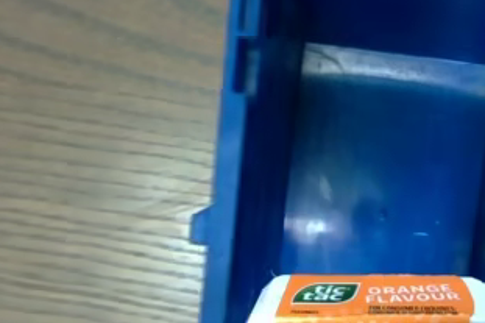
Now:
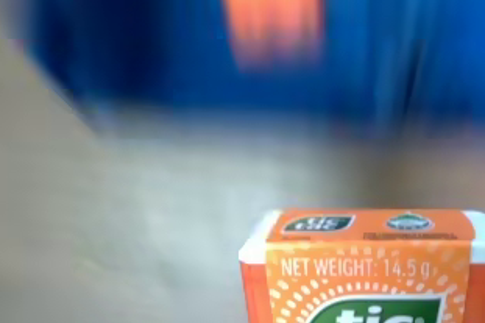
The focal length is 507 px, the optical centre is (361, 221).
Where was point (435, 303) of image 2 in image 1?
moved
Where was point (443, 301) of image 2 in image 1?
moved
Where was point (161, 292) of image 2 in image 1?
out of view
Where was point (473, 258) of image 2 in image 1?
moved
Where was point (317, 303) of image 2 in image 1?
moved
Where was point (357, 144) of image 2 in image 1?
out of view
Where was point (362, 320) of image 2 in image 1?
moved
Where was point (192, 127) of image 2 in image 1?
out of view
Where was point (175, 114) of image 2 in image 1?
out of view
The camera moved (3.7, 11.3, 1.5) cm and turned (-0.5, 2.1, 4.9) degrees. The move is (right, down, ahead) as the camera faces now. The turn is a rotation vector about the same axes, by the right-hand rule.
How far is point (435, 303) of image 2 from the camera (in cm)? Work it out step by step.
Match in image 1: it moved, so can't triangulate
Depth by eye: about 7.2 cm
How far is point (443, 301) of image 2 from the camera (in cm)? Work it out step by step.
Match in image 1: it moved, so can't triangulate
Depth by eye: about 7.2 cm
